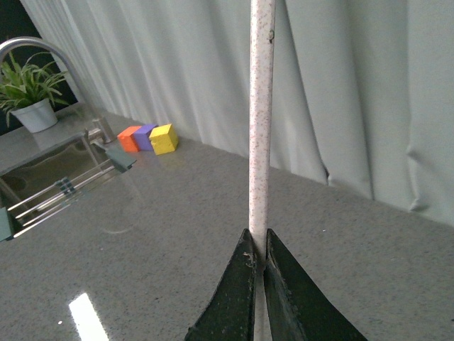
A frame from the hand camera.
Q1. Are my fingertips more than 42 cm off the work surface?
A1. no

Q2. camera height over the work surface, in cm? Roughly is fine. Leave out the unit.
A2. 34

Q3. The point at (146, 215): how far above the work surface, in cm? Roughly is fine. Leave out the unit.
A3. 0

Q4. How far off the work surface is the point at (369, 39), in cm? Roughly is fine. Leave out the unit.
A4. 25

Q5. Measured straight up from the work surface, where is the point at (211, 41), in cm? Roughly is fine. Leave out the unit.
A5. 27

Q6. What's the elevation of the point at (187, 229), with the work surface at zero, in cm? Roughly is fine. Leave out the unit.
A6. 0

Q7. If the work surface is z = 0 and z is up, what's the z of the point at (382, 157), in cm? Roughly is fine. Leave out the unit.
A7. 8

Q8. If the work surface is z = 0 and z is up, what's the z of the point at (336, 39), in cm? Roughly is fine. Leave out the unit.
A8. 26

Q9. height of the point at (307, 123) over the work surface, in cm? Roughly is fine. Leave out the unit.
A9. 13

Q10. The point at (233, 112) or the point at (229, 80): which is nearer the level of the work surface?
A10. point at (233, 112)

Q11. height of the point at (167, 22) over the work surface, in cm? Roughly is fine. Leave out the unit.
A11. 31

